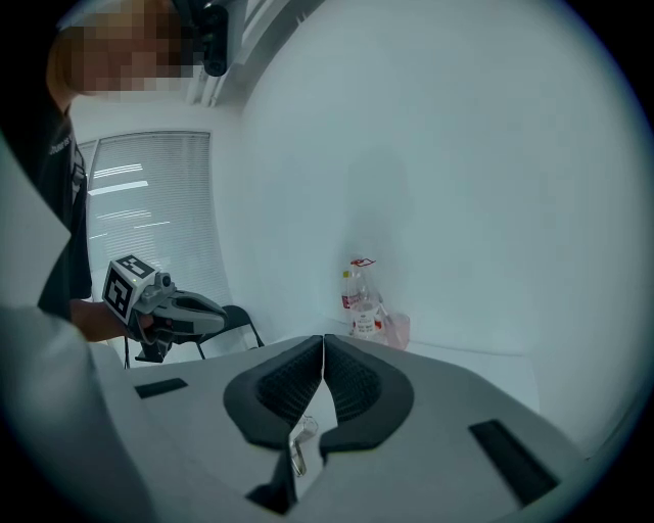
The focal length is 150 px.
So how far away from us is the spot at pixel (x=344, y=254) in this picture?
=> roughly 55.8cm
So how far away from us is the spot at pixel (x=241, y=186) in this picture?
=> roughly 97.7cm
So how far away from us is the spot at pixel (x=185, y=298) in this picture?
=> roughly 19.4cm
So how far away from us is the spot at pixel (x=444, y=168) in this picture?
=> roughly 28.2cm
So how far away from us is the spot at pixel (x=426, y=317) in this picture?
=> roughly 38.4cm
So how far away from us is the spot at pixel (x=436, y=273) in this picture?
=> roughly 34.9cm
